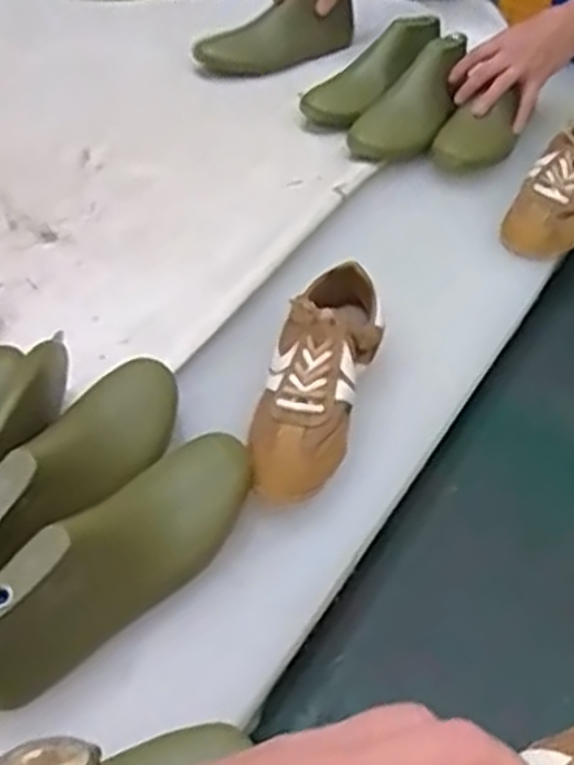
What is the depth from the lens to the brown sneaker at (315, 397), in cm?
73.9
